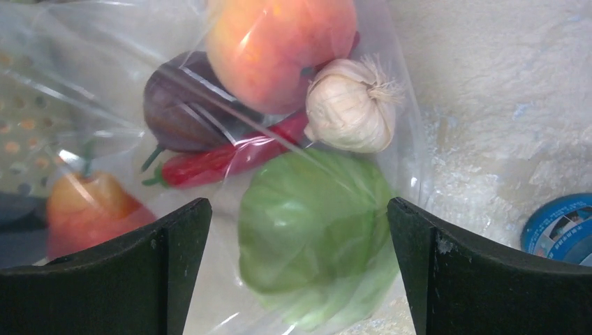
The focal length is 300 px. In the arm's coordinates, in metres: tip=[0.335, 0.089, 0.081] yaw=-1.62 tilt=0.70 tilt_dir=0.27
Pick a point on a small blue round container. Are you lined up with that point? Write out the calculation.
Small blue round container: at (556, 239)
Spot straight below the gripper: (298, 203)
Offset right in the picture ≈ 0.134 m
Offset up in the picture ≈ -0.024 m
Picture right, in the arm's axes = (cos(yaw), sin(yaw)) = (cos(-1.62), sin(-1.62)) = (-0.049, -0.999)
Picture up, in the arm's axes = (-sin(yaw), cos(yaw)) = (0.999, -0.049)
Move = offset right × picture right + offset up × picture up = 0.134 × (-0.049, -0.999) + (-0.024) × (0.999, -0.049) = (-0.031, -0.133) m
New position = tip + move = (0.335, 0.089) + (-0.031, -0.133) = (0.304, -0.044) m
Length of the move = √((-0.031)² + (-0.133)²) = 0.137 m
Lined up (within 0.02 m)? 0.137 ≥ 0.02, so no
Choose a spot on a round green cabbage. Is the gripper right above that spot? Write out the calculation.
Round green cabbage: at (319, 268)
Spot straight below the gripper: (298, 203)
Offset right in the picture ≈ 0.011 m
Offset up in the picture ≈ -0.035 m
Picture right, in the arm's axes = (cos(yaw), sin(yaw)) = (cos(-1.62), sin(-1.62)) = (-0.049, -0.999)
Picture up, in the arm's axes = (-sin(yaw), cos(yaw)) = (0.999, -0.049)
Move = offset right × picture right + offset up × picture up = 0.011 × (-0.049, -0.999) + (-0.035) × (0.999, -0.049) = (-0.036, -0.009) m
New position = tip + move = (0.335, 0.089) + (-0.036, -0.009) = (0.299, 0.080) m
Length of the move = √((-0.036)² + (-0.009)²) = 0.037 m
Lined up (within 0.02 m)? 0.037 ≥ 0.02, so no
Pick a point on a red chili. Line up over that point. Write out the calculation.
Red chili: at (188, 171)
Spot straight below the gripper: (298, 203)
Offset right in the picture ≈ -0.096 m
Offset up in the picture ≈ -0.001 m
Picture right, in the arm's axes = (cos(yaw), sin(yaw)) = (cos(-1.62), sin(-1.62)) = (-0.049, -0.999)
Picture up, in the arm's axes = (-sin(yaw), cos(yaw)) = (0.999, -0.049)
Move = offset right × picture right + offset up × picture up = -0.096 × (-0.049, -0.999) + (-0.001) × (0.999, -0.049) = (0.004, 0.096) m
New position = tip + move = (0.335, 0.089) + (0.004, 0.096) = (0.339, 0.185) m
Length of the move = √(0.004² + 0.096²) = 0.096 m
Already lined up (within 0.02 m)? 0.096 ≥ 0.02, so no
